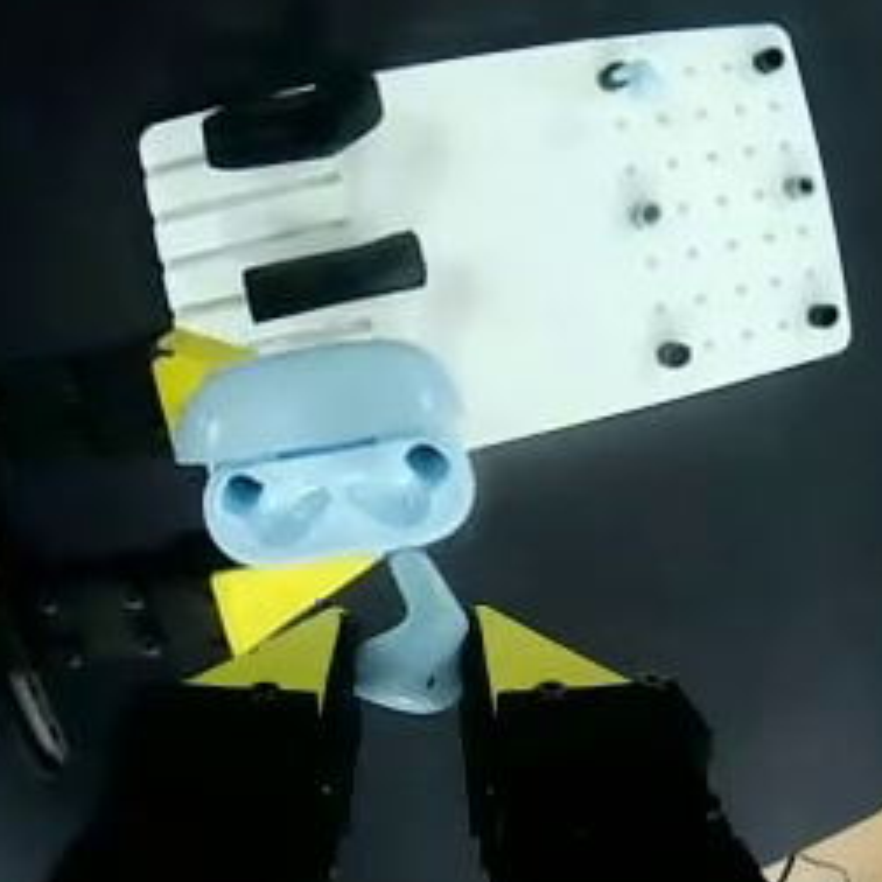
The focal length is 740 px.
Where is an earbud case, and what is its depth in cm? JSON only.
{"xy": [327, 453], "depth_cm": 11.7}
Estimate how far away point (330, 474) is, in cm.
11.9
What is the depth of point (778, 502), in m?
0.324
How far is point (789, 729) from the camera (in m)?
0.338
